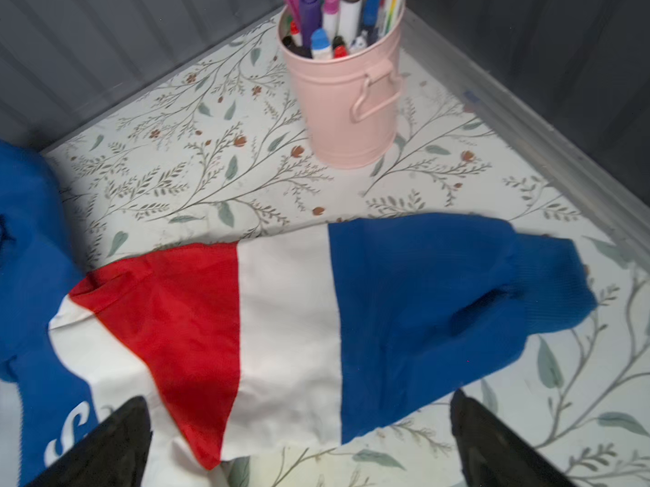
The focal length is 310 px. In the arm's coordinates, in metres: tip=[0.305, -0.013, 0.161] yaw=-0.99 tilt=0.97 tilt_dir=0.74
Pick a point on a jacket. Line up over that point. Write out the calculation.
Jacket: pixel (284, 327)
Going straight down, the gripper lands at: (354, 417)
Error right in the image ≈ -0.057 m
Error up in the image ≈ 0.063 m
Image right, in the arm's axes = (cos(yaw), sin(yaw)) = (cos(-0.99), sin(-0.99)) = (0.549, -0.836)
Image up, in the arm's axes = (-sin(yaw), cos(yaw)) = (0.836, 0.549)
Move = error right × image right + error up × image up = -0.057 × (0.549, -0.836) + 0.063 × (0.836, 0.549) = (0.021, 0.082) m
Target = tip + move = (0.305, -0.013) + (0.021, 0.082) = (0.326, 0.069) m
Distance to move = √(0.021² + 0.082²) = 0.085 m
Lined up before moving (within 0.02 m)? 0.085 ≥ 0.02, so no
